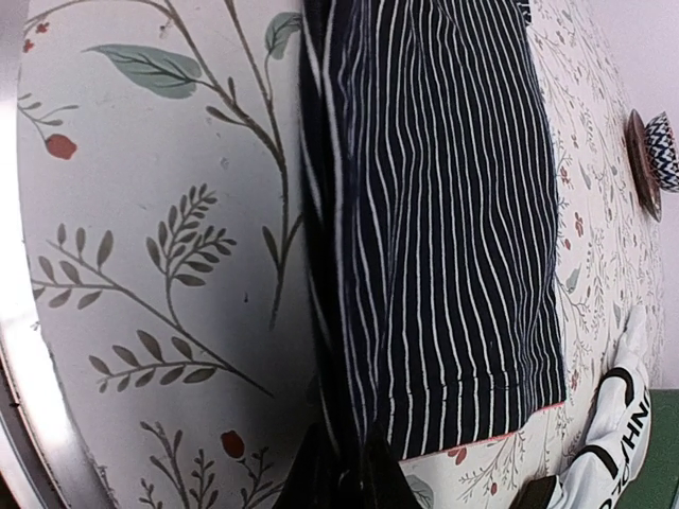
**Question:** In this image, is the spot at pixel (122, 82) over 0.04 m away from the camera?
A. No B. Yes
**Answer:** B. Yes

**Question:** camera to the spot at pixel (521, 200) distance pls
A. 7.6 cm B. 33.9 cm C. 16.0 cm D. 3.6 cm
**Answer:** C. 16.0 cm

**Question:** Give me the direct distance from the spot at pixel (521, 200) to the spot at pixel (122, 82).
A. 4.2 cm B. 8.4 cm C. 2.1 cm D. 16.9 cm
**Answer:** D. 16.9 cm

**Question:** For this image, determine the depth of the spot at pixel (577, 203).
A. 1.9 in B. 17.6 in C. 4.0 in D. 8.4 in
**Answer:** D. 8.4 in

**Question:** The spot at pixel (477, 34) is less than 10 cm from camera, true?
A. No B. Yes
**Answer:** A. No

